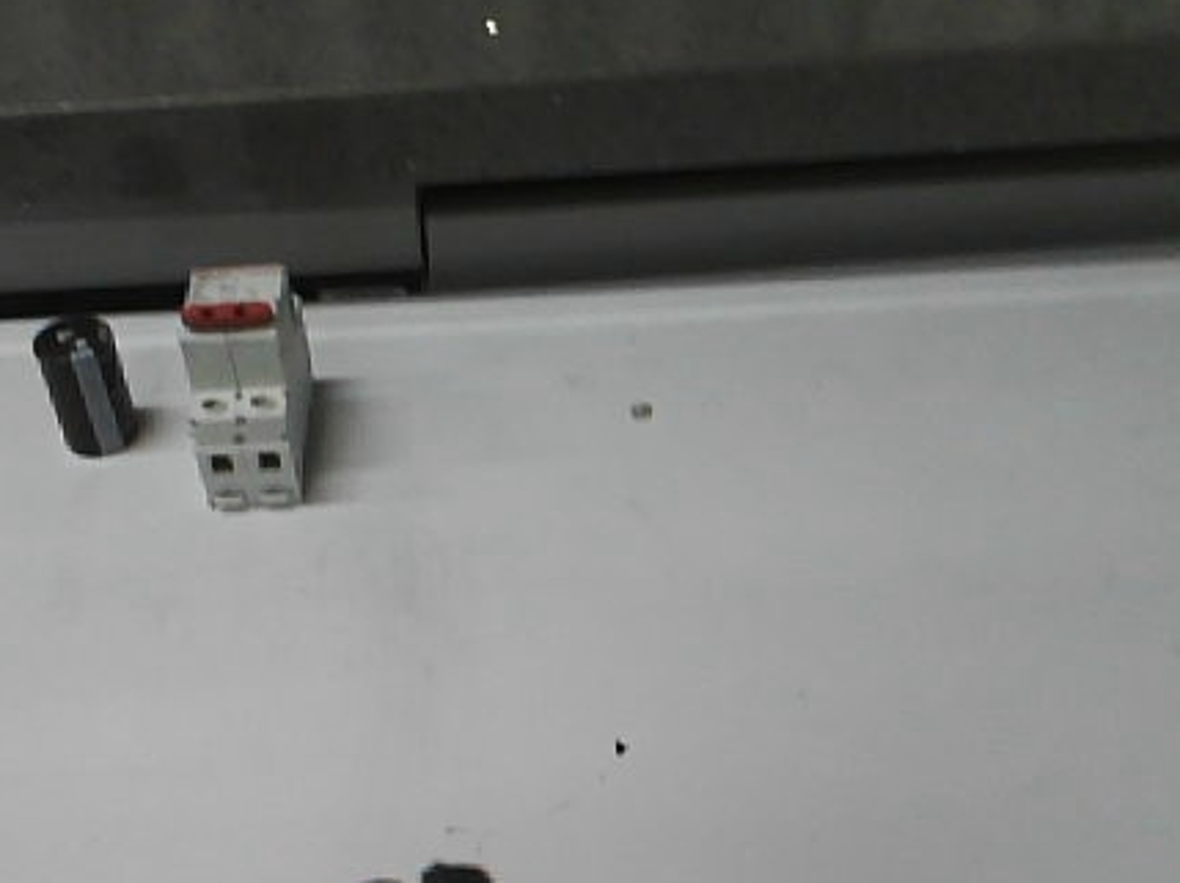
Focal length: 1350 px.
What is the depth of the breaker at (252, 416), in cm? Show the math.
True size ≈ 8.6 cm
Edge pixels: (234, 267), (263, 505)
Apparent size = √((263 − 234)² + (505 − 267)²) = 240 px
Distance from the camera = focal length × true size ÷ apparent size = 1350 × 8.6 ÷ 240 = 48.4 cm
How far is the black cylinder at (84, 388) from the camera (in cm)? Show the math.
True size ≈ 5.2 cm
Edge pixels: (67, 321), (103, 456)
Apparent size = √((103 − 67)² + (456 − 321)²) = 140 px
Distance from the camera = focal length × true size ÷ apparent size = 1350 × 5.2 ÷ 140 = 50.1 cm
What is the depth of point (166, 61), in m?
0.553
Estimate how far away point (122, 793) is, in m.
0.413
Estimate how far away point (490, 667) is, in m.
0.440
